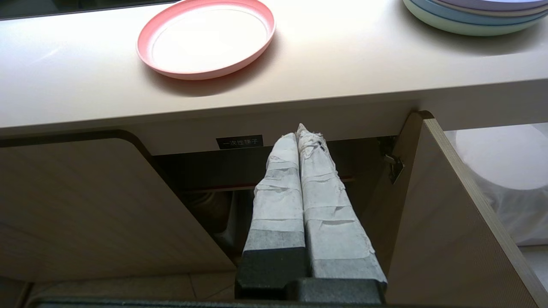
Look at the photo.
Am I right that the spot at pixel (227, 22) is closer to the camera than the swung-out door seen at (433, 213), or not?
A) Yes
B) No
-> B)
